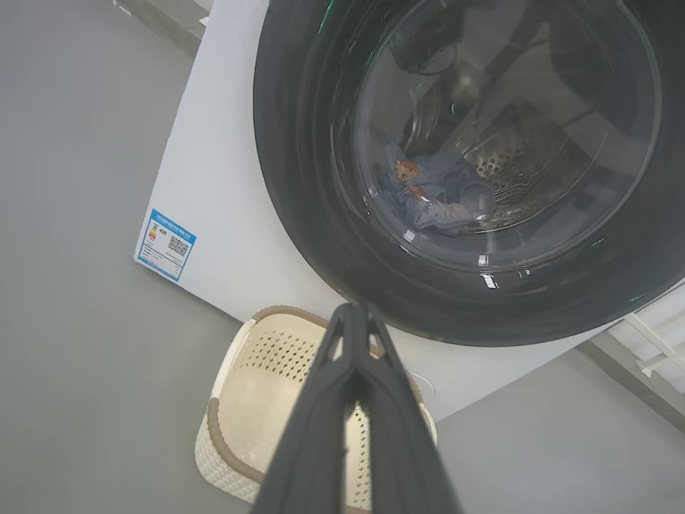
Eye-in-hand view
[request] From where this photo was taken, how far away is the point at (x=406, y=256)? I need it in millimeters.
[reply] 438 mm or so.
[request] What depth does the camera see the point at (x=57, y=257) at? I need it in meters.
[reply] That's 0.525 m.
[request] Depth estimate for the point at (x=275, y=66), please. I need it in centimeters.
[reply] It's roughly 34.1 cm from the lens.
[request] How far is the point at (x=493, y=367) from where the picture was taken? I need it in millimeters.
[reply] I'd say 526 mm.
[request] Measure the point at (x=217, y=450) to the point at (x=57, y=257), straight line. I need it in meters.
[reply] Looks like 0.393 m.
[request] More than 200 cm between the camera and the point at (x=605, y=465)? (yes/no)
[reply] No
